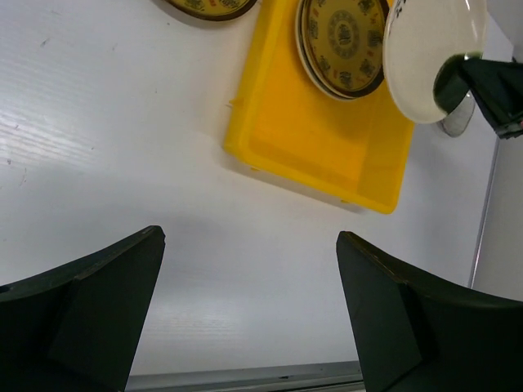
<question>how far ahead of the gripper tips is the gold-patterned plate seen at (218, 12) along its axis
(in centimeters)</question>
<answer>That'd be 25.8 centimeters.</answer>
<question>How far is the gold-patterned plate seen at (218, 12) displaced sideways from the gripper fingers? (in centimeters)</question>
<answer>From here, 3.8 centimeters left.</answer>
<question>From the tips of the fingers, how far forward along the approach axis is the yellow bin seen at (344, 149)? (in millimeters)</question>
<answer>251 millimeters from the fingertips.</answer>
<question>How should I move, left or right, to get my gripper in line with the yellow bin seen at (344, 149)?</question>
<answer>Should be right.</answer>
